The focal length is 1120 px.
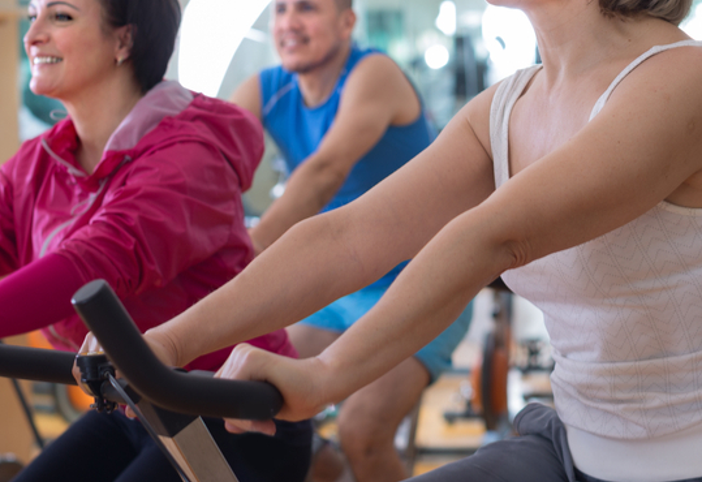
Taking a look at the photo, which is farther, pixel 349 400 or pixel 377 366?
pixel 349 400

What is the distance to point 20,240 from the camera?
1.96 m

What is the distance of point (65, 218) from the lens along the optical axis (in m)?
1.84

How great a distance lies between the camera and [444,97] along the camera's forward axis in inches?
202

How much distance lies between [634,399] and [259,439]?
0.65m

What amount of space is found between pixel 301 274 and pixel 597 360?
34cm

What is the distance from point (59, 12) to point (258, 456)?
0.79 meters

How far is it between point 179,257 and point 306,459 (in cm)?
38

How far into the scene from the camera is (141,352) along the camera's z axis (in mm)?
927

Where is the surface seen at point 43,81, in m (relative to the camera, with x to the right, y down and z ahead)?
(-0.50, -0.26, 1.85)

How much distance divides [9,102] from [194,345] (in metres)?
2.63

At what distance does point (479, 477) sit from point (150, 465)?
21.1 inches

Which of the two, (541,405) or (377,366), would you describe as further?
(541,405)

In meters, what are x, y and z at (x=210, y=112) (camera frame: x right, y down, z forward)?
(-0.22, -0.20, 1.80)

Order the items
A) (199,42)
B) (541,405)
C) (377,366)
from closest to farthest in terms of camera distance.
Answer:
(377,366) < (541,405) < (199,42)

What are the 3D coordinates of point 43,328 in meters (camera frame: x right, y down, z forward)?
(-0.47, 0.13, 1.73)

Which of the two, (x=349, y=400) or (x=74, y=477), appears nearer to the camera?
(x=74, y=477)

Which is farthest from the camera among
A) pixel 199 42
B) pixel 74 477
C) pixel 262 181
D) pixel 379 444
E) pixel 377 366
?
pixel 262 181

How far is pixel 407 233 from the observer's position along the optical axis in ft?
4.30

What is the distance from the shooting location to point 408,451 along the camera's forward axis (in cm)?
349

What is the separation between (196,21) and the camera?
328cm

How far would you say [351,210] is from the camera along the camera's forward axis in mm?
1281

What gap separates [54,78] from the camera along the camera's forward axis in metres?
1.85
